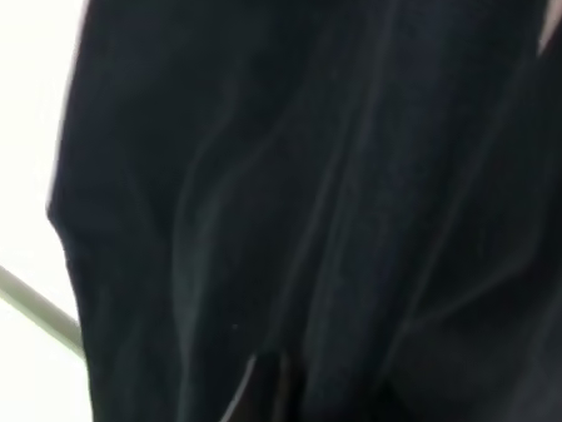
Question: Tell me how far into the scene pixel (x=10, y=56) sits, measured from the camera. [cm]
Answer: 40 centimetres

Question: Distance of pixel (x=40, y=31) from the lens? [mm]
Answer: 389 millimetres

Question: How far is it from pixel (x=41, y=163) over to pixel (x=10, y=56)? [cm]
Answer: 6 centimetres

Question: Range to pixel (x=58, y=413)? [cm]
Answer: 38 centimetres

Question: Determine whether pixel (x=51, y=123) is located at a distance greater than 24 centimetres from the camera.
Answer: yes

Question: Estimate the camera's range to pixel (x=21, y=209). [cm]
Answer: 39 centimetres

